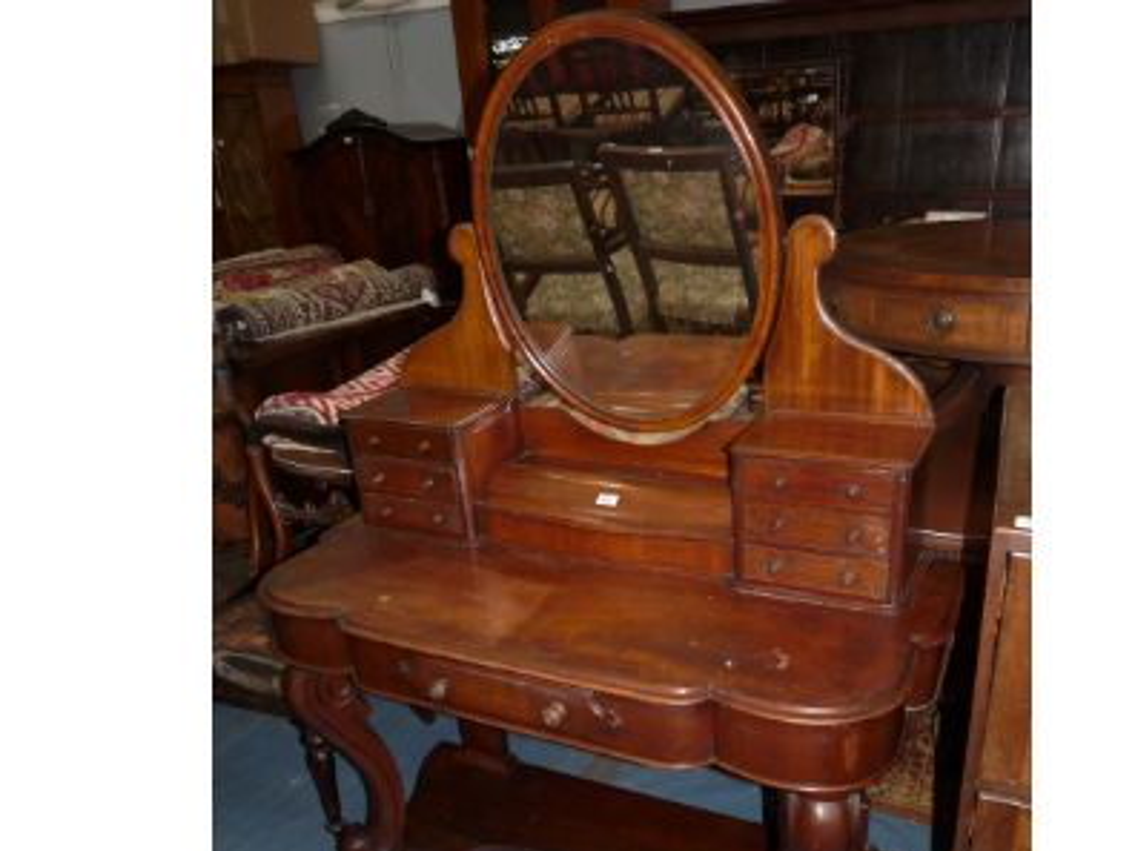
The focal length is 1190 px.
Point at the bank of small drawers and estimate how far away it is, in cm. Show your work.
Location: (818, 528)
Edges: (738, 499), (898, 554)
Apparent span = √((898 − 738)² + (554 − 499)²) = 169 px
Actual span ≈ 25.6 cm
Depth = focal length × actual span ÷ apparent span = 1190 × 25.6 ÷ 169 = 180.3 cm
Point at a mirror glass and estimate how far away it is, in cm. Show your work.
Location: (629, 230)
Edges: (586, 38), (669, 425)
Apparent span = √((669 − 586)² + (425 − 38)²) = 396 px
Actual span ≈ 63.4 cm
Depth = focal length × actual span ÷ apparent span = 1190 × 63.4 ÷ 396 = 190.5 cm
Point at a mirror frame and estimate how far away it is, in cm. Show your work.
Location: (743, 144)
Edges: (603, 12), (672, 434)
Apparent span = √((672 − 603)² + (434 − 12)²) = 428 px
Actual span ≈ 61.7 cm
Depth = focal length × actual span ÷ apparent span = 1190 × 61.7 ÷ 428 = 171.5 cm
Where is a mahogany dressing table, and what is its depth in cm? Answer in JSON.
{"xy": [640, 580], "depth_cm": 197.6}
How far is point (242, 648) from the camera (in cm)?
341.4
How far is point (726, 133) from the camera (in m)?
1.74
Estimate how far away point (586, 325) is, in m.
2.03
